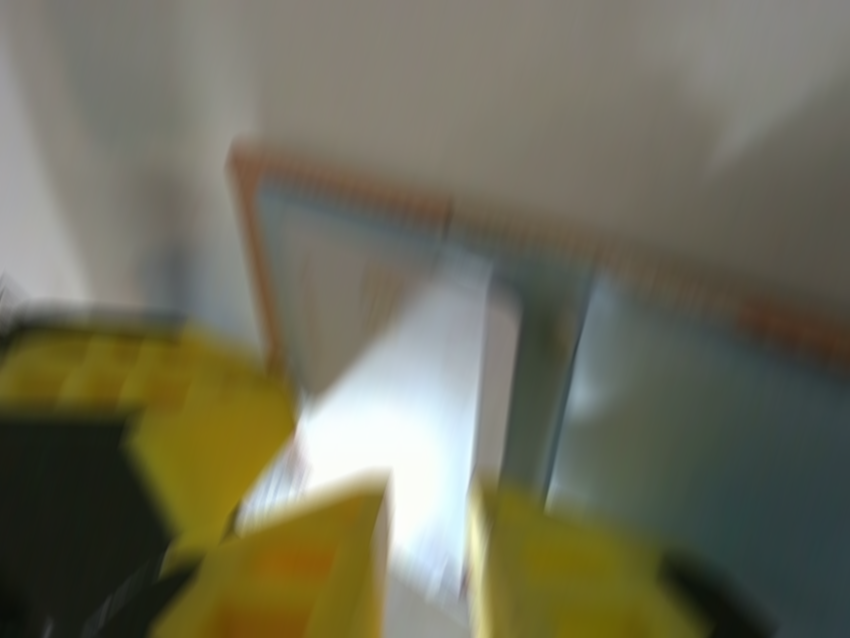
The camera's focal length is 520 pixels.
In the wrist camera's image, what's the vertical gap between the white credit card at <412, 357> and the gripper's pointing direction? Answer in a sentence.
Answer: Relative to where the jaws point in the wrist view, the white credit card at <412, 357> is 0.023 metres up.
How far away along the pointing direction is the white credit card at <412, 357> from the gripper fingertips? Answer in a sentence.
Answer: Projected onto the approach axis, the distance from the fingertips to the white credit card at <412, 357> comes to 0.012 metres.
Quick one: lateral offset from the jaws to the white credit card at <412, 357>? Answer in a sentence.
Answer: I need to move sideways to line up with the white credit card at <412, 357>, and the move is 0.003 metres left.
